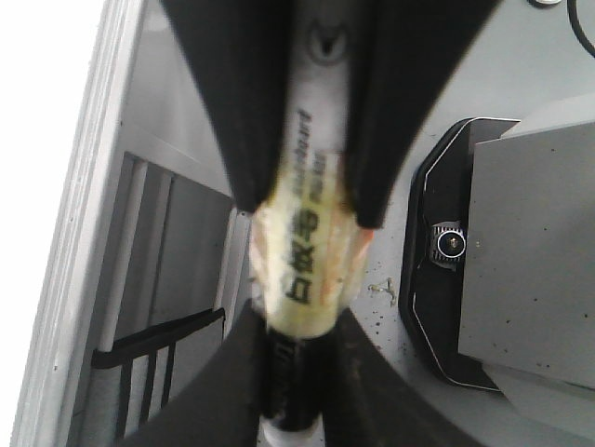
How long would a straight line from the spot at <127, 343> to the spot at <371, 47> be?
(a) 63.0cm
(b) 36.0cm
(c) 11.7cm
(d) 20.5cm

b

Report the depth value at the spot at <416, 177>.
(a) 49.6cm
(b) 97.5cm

b

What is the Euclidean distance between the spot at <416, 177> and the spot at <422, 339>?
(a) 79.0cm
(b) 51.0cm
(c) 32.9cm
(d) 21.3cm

c

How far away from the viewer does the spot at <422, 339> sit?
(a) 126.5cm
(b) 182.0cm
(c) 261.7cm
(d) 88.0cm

d

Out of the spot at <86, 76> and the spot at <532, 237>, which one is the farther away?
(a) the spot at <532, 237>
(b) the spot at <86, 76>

a

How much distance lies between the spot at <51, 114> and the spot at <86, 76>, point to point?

2.4cm

